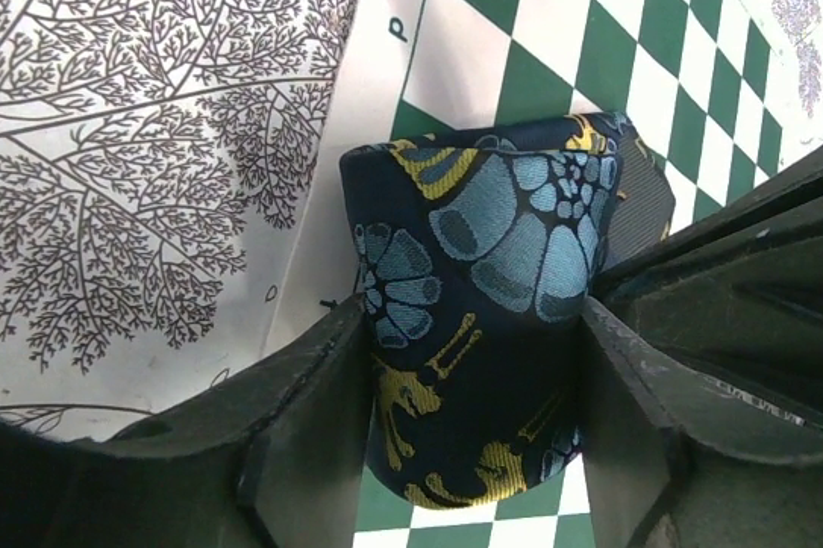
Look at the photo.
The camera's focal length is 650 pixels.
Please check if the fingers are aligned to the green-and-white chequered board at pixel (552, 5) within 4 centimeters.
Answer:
yep
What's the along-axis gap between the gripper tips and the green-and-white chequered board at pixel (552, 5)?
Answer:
I'd say 119 millimeters.
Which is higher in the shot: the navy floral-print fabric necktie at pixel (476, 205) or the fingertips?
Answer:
The navy floral-print fabric necktie at pixel (476, 205) is higher in the shot.
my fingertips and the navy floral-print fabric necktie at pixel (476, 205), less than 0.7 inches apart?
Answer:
nope
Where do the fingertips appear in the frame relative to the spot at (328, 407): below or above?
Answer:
In the frame, the fingertips are above the spot at (328, 407).
